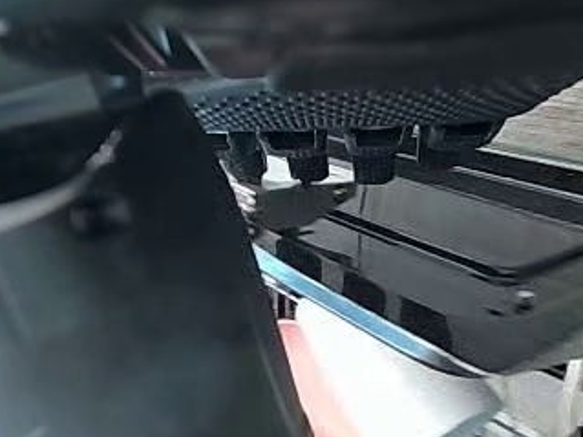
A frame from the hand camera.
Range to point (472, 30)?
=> 5 centimeters
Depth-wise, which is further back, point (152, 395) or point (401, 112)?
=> Point (401, 112)
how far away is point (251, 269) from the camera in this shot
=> 6 centimeters
